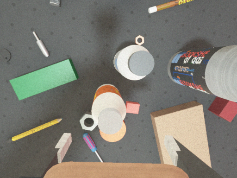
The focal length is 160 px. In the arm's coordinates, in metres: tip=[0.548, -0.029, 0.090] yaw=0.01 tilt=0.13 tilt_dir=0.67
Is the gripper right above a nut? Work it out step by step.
Nut: at (86, 125)
Spot straight below the gripper: (113, 117)
Error right in the picture ≈ -0.047 m
Error up in the picture ≈ -0.066 m
Picture right, in the arm's axes = (cos(yaw), sin(yaw)) = (cos(0.01), sin(0.01)) = (1.000, 0.010)
Picture up, in the arm's axes = (-sin(yaw), cos(yaw)) = (-0.010, 1.000)
Move = error right · picture right + error up · picture up = -0.047 · (1.000, 0.010) + (-0.066) · (-0.010, 1.000) = (-0.046, -0.066) m
Goal = tip + move = (0.548, -0.029) + (-0.046, -0.066) = (0.502, -0.095) m
Length of the move = √((-0.046)² + (-0.066)²) = 0.080 m
Lined up (within 0.02 m)? 0.080 ≥ 0.02, so no
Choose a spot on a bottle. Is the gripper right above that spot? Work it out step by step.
Bottle: at (108, 108)
Spot straight below the gripper: (113, 117)
Error right in the picture ≈ -0.007 m
Error up in the picture ≈ 0.008 m
Picture right, in the arm's axes = (cos(yaw), sin(yaw)) = (cos(0.01), sin(0.01)) = (1.000, 0.010)
Picture up, in the arm's axes = (-sin(yaw), cos(yaw)) = (-0.010, 1.000)
Move = error right · picture right + error up · picture up = -0.007 · (1.000, 0.010) + 0.008 · (-0.010, 1.000) = (-0.007, 0.008) m
Goal = tip + move = (0.548, -0.029) + (-0.007, 0.008) = (0.541, -0.021) m
Length of the move = √((-0.007)² + 0.008²) = 0.011 m
Lined up (within 0.02 m)? 0.011 < 0.02, so yes
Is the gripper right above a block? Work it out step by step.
Block: at (132, 107)
Spot straight below the gripper: (113, 117)
Error right in the picture ≈ 0.047 m
Error up in the picture ≈ -0.026 m (as if seen from straight overhead; perspective puts the point's pixel above the landing spot)
Picture right, in the arm's axes = (cos(yaw), sin(yaw)) = (cos(0.01), sin(0.01)) = (1.000, 0.010)
Picture up, in the arm's axes = (-sin(yaw), cos(yaw)) = (-0.010, 1.000)
Move = error right · picture right + error up · picture up = 0.047 · (1.000, 0.010) + (-0.026) · (-0.010, 1.000) = (0.047, -0.026) m
Goal = tip + move = (0.548, -0.029) + (0.047, -0.026) = (0.595, -0.055) m
Length of the move = √(0.047² + (-0.026)²) = 0.054 m
Lined up (within 0.02 m)? 0.054 ≥ 0.02, so no
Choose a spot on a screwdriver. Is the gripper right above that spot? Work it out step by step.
Screwdriver: at (91, 144)
Spot straight below the gripper: (113, 117)
Error right in the picture ≈ -0.038 m
Error up in the picture ≈ -0.108 m
Picture right, in the arm's axes = (cos(yaw), sin(yaw)) = (cos(0.01), sin(0.01)) = (1.000, 0.010)
Picture up, in the arm's axes = (-sin(yaw), cos(yaw)) = (-0.010, 1.000)
Move = error right · picture right + error up · picture up = -0.038 · (1.000, 0.010) + (-0.108) · (-0.010, 1.000) = (-0.037, -0.108) m
Goal = tip + move = (0.548, -0.029) + (-0.037, -0.108) = (0.511, -0.137) m
Length of the move = √((-0.037)² + (-0.108)²) = 0.114 m
Lined up (within 0.02 m)? 0.114 ≥ 0.02, so no
